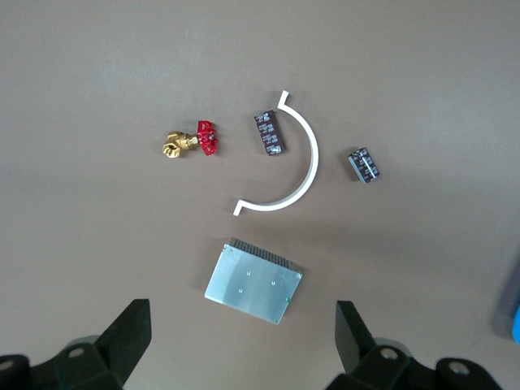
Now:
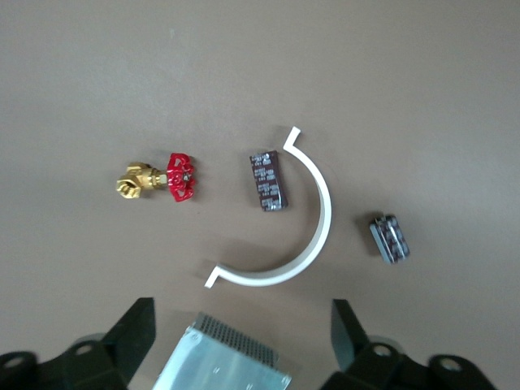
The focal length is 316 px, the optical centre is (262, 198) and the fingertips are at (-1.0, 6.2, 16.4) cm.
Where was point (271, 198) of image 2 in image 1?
[273, 145]
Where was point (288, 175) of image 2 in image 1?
[284, 127]
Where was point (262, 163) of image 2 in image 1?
[263, 120]
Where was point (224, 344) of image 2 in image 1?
[252, 255]
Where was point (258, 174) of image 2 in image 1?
[262, 128]
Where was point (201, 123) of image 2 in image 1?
[216, 97]
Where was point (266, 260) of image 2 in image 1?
[275, 192]
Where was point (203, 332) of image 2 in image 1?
[236, 248]
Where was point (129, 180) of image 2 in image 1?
[171, 144]
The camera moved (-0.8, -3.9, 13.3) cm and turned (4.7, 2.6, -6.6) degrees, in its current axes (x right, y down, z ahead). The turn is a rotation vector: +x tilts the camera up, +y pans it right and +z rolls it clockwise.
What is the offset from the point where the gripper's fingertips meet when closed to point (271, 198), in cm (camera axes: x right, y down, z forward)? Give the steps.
Match in image 1: (273, 145)
Lens distortion: small
Corrected for the turn = (273, 145) rotated by (-4.7, -2.6, 6.6) degrees = (263, 172)
Parallax in y = 172 - 198 = -26 px
Pixels from centre = 172 - 198 = -26 px
Depth = (focal length * move down - pixels from centre * move ahead) / parallax = (316 * (-3.9) - (-26) * 13.3) / (-26) = (-1232.4 - (-345.8)) / (-26) = -886.6 / (-26) = 34.1 cm
Right of the camera = (x - centre x) * depth / focal length = (271 - 262) * 34.1 / 316 = 1.0 cm
Down from the camera = (y - centre y) * depth / focal length = (198 - 198) * 34.1 / 316 = 0.0 cm
Offset = (right, down, depth) - fingertips = (1.0, 0.0, 34.1) - (-1.0, 6.2, 16.4) = (2.0, -6.2, 17.7) cm
Would the fingertips close on that exact spot? no
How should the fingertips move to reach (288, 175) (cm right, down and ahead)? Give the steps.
Match in image 1: (284, 127)
Lens distortion: small
Corrected for the turn = (284, 127) rotated by (-4.7, -2.6, 6.6) degrees = (276, 156)
Parallax in y = 156 - 175 = -19 px
Pixels from centre = 156 - 198 = -42 px
Depth = (focal length * move down - pixels from centre * move ahead) / parallax = (316 * (-3.9) - (-42) * 13.3) / (-19) = (-1232.4 - (-558.6)) / (-19) = -673.8 / (-19) = 35.5 cm
Right of the camera = (x - centre x) * depth / focal length = (288 - 262) * 35.5 / 316 = 2.9 cm
Down from the camera = (y - centre y) * depth / focal length = (175 - 198) * 35.5 / 316 = -2.6 cm
Offset = (right, down, depth) - fingertips = (2.9, -2.6, 35.5) - (-1.0, 6.2, 16.4) = (3.9, -8.8, 19.1) cm
Would the fingertips close on that exact spot? no
